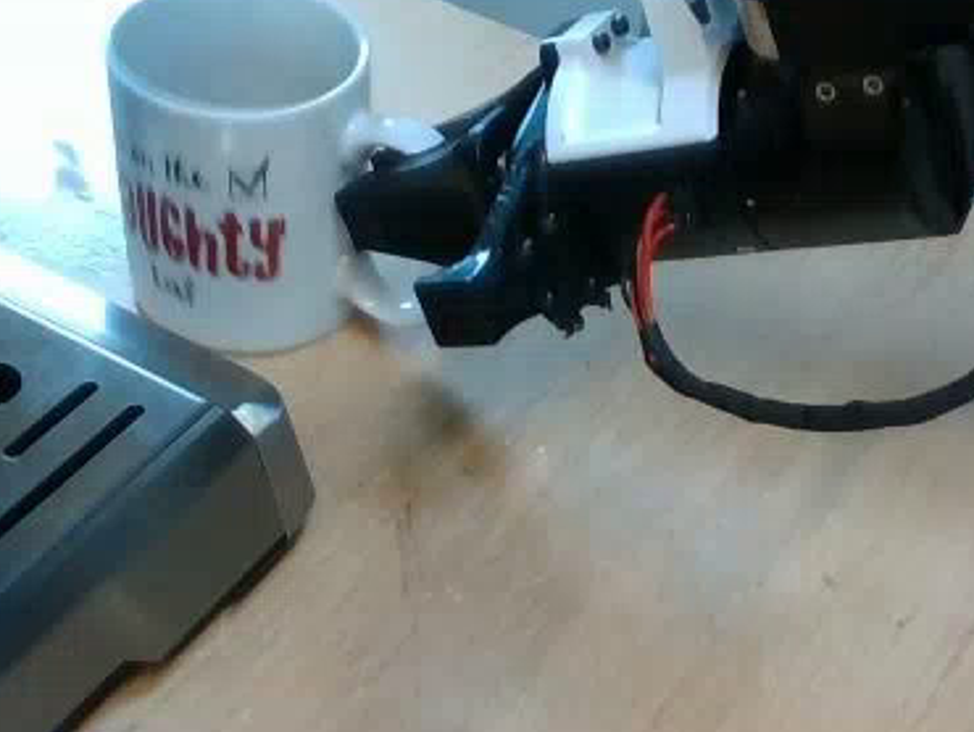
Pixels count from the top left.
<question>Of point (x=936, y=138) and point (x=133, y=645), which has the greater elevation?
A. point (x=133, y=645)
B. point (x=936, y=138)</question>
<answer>B. point (x=936, y=138)</answer>
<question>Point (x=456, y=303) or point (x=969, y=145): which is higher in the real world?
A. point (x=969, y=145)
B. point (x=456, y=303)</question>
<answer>A. point (x=969, y=145)</answer>
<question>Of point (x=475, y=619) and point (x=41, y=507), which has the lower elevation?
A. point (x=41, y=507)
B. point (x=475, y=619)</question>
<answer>B. point (x=475, y=619)</answer>
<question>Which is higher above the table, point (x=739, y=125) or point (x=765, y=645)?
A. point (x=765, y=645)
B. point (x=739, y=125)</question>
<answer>B. point (x=739, y=125)</answer>
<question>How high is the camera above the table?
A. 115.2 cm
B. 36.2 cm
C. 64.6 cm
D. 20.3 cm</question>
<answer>B. 36.2 cm</answer>
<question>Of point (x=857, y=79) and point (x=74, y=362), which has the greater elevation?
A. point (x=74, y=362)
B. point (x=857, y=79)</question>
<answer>B. point (x=857, y=79)</answer>
